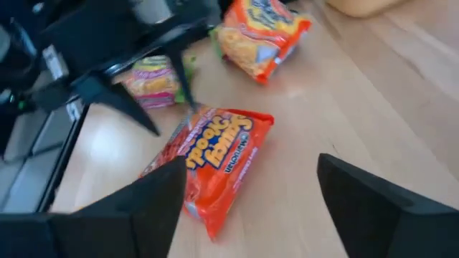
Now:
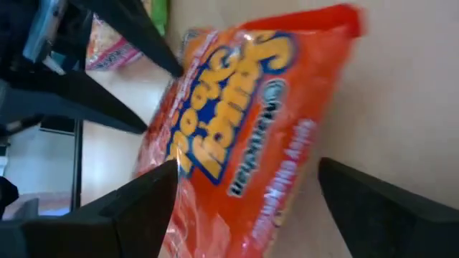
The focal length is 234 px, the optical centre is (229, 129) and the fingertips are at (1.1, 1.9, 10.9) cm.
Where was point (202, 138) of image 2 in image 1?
[211, 150]
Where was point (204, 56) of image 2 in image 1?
[209, 117]
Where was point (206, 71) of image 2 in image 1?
[211, 123]
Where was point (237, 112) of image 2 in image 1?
[229, 142]
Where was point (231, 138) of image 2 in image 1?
[226, 151]
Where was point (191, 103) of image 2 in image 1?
[203, 136]
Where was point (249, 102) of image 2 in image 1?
[234, 139]
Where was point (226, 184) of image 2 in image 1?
[222, 168]
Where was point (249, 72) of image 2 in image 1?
[235, 128]
